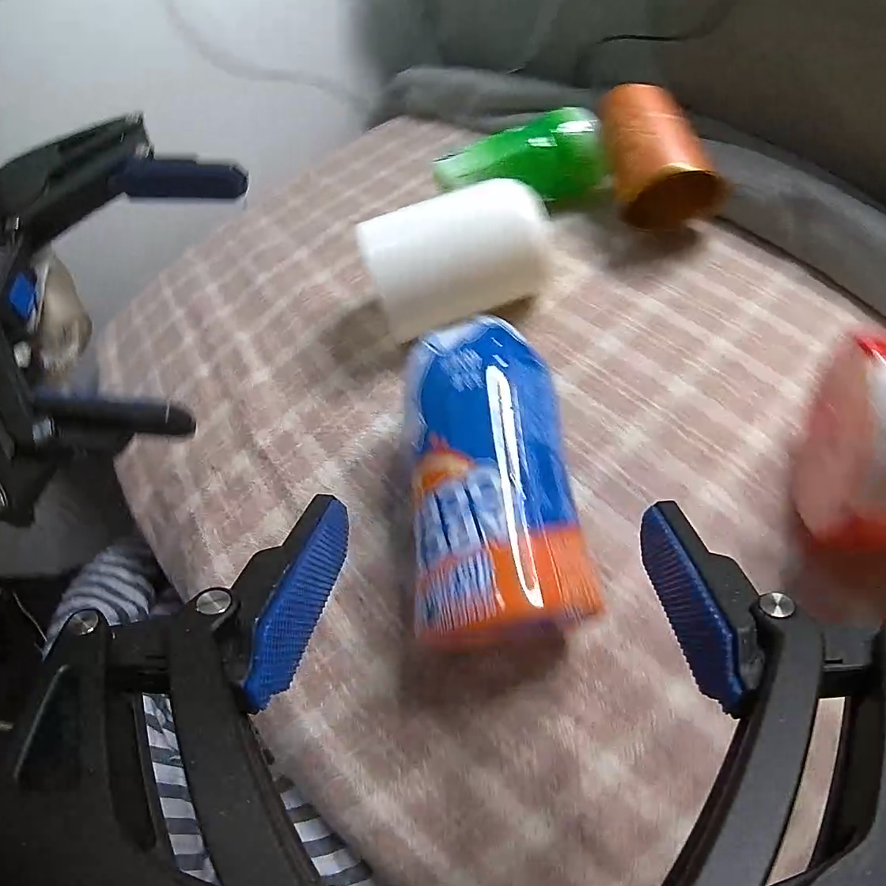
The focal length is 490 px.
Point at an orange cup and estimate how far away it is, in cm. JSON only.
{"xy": [669, 159], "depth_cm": 24.9}
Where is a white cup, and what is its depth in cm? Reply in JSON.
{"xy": [445, 259], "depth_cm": 24.3}
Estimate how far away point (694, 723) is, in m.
0.141
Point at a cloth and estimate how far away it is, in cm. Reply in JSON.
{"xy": [555, 773], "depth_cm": 14.0}
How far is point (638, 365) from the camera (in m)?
0.250
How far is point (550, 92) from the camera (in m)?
0.382
